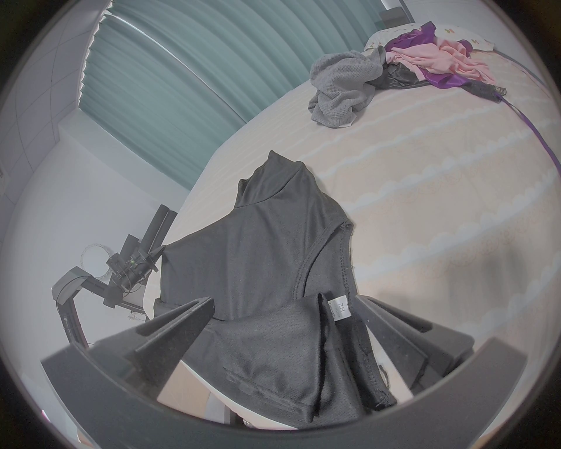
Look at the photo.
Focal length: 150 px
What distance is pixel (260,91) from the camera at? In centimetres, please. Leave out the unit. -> 111.2
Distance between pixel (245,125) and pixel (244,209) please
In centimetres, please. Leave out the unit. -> 114.1
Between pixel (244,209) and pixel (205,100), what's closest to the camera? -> pixel (244,209)
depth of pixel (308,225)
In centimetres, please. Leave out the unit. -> 17.9
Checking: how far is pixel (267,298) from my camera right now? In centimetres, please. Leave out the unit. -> 16.7
